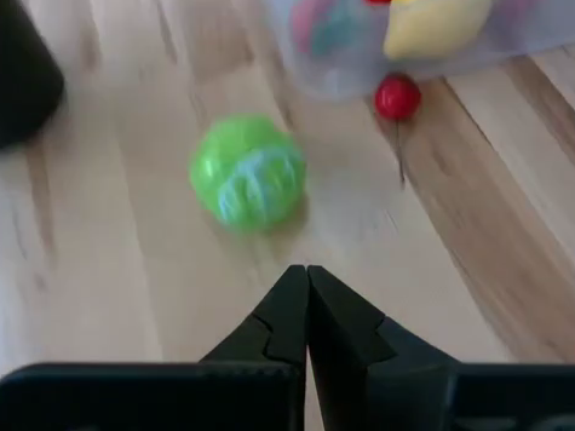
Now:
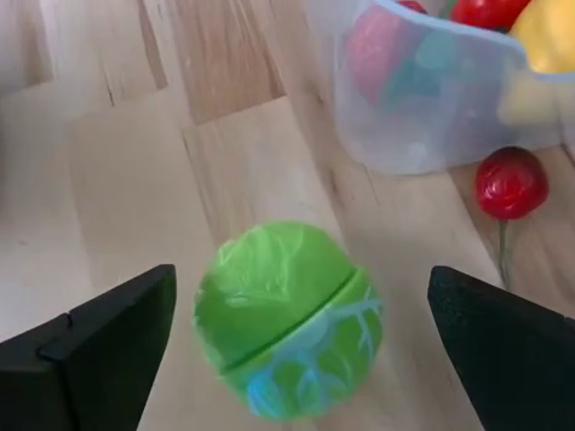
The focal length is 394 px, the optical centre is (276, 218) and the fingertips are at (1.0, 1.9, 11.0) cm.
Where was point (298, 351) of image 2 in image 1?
[247, 167]
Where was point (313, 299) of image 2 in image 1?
[255, 143]
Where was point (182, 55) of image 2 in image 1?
[188, 44]
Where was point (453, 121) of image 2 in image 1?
[355, 60]
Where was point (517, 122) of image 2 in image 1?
[397, 55]
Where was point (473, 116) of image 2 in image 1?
[372, 57]
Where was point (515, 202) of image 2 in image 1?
[397, 107]
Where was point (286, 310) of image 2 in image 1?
[241, 146]
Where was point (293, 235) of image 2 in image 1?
[248, 121]
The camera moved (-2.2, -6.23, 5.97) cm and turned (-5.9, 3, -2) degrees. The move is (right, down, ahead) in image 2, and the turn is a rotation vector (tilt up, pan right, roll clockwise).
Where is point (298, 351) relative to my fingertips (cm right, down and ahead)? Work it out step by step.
Same point in image 1: (247, 167)
Lens distortion: small
With the camera's turn undone = (247, 167) rotated by (5.9, -3, 2) degrees = (228, 123)
Shift in y = 123 - 351 = -228 px
Pixels from centre = 123 - 218 = -95 px
Depth = (focal length × move down - pixels from centre × move ahead) / shift = (394 × (-6.23) - (-95) × 5.97) / (-228) = (-2454.62 - (-567.15)) / (-228) = -1887.47 / (-228) = 8.3 cm
Right of the camera = (x - centre x) × depth / focal length = (298 - 276) × 8.3 / 394 = 0.5 cm
Down from the camera = (y - centre y) × depth / focal length = (351 - 218) × 8.3 / 394 = 2.8 cm
Offset = (right, down, depth) - fingertips = (0.5, 2.8, 8.3) - (1.0, 1.9, 11.0) = (-0.5, 0.9, -2.7) cm
Between the fingers? maybe
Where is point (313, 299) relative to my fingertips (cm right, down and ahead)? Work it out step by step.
Same point in image 1: (255, 143)
Lens distortion: small
With the camera's turn undone = (255, 143) rotated by (5.9, -3, 2) degrees = (237, 98)
Shift in y = 98 - 299 = -201 px
Pixels from centre = 98 - 218 = -120 px
Depth = (focal length × move down - pixels from centre × move ahead) / shift = (394 × (-6.23) - (-120) × 5.97) / (-201) = (-2454.62 - (-716.4)) / (-201) = -1738.22 / (-201) = 8.6 cm
Right of the camera = (x - centre x) × depth / focal length = (313 - 276) × 8.6 / 394 = 0.8 cm
Down from the camera = (y - centre y) × depth / focal length = (299 - 218) × 8.6 / 394 = 1.8 cm
Offset = (right, down, depth) - fingertips = (0.8, 1.8, 8.6) - (1.0, 1.9, 11.0) = (-0.2, -0.1, -2.4) cm
Between the fingers? yes
